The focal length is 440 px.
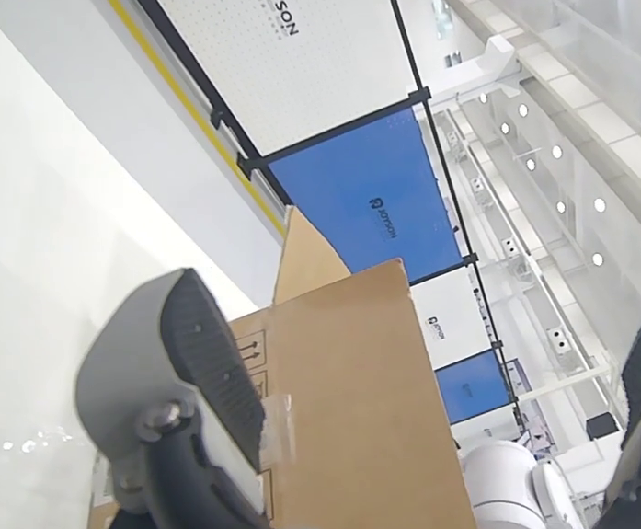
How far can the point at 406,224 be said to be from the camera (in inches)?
123.60

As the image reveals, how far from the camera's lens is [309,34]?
228.3cm

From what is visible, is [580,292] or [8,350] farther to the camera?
[580,292]

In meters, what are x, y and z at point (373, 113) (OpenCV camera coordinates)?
(0.303, -0.875, 2.567)

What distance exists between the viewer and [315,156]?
2757mm

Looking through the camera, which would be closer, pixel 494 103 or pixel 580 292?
pixel 580 292

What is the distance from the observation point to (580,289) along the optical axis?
382.09 inches

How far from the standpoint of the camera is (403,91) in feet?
8.125

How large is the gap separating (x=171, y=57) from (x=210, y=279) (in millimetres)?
2167

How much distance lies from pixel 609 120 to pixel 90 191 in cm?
1111.9

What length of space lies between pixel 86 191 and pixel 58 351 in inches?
7.10

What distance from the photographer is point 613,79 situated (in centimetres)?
895.0

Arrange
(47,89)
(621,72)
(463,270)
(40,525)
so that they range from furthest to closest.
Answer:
(621,72) > (463,270) > (47,89) > (40,525)

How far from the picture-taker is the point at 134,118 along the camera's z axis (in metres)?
1.937

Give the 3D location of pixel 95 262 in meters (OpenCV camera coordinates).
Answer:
(-0.212, -0.001, 0.474)

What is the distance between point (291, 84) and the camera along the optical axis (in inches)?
96.58

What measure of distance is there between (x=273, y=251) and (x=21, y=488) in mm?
2432
